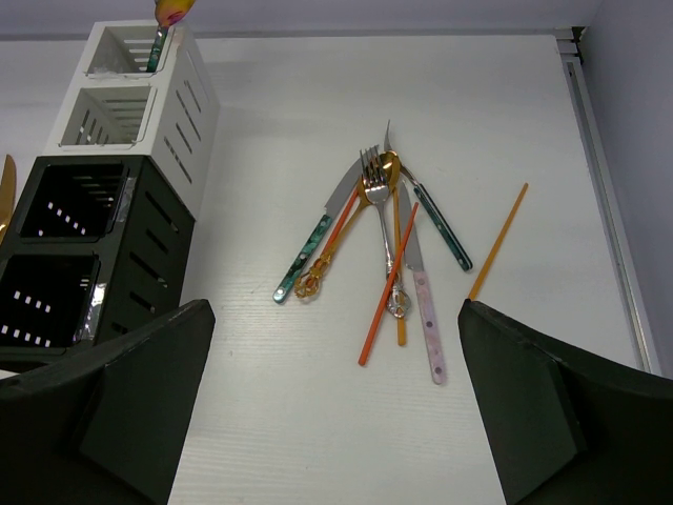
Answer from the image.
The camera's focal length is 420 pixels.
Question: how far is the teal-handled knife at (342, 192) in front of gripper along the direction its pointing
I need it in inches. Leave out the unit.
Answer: 11.6

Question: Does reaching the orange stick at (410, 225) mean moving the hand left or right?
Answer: right

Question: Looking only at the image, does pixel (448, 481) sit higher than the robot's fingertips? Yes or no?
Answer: no

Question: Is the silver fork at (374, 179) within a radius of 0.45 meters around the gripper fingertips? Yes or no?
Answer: yes

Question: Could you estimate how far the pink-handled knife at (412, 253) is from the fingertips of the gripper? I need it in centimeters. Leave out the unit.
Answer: 31.8

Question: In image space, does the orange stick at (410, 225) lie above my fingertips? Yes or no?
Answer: yes

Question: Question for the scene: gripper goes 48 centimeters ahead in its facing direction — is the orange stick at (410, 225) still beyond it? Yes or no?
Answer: no

